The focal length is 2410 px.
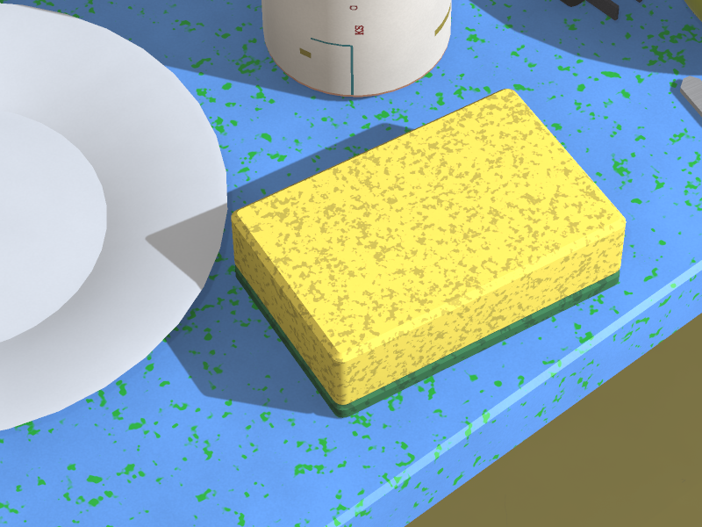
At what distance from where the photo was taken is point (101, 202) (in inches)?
31.48

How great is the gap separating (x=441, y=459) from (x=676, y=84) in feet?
0.573

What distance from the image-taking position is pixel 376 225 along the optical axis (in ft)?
2.479

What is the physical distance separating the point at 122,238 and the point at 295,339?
74 millimetres

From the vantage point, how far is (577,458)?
182.1cm

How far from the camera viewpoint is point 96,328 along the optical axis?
75.8 cm

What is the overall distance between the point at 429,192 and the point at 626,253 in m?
0.072

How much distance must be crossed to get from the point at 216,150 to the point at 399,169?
6.8cm

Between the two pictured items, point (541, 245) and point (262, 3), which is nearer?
point (541, 245)

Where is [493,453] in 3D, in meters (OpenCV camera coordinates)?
(0.045, 0.061, 0.767)

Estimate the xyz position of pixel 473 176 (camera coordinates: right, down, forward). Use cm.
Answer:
(3.9, -2.8, 76.8)

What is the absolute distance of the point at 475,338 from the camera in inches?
29.75

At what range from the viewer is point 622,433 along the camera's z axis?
1.835 m

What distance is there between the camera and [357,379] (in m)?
0.736

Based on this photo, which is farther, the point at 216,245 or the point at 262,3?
the point at 262,3

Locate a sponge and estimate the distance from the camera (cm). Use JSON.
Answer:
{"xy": [426, 250], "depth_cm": 74.9}

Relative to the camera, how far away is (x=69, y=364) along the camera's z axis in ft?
2.454
